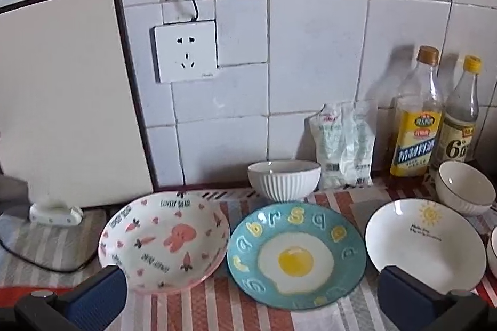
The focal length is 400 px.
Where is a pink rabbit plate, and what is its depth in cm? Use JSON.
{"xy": [168, 241], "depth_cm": 60.4}
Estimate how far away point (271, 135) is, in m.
0.67
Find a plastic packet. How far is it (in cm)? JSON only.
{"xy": [343, 130], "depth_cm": 65.8}
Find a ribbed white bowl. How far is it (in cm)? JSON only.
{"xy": [281, 180], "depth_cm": 62.0}
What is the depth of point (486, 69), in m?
0.63
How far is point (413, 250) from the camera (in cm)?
58.0
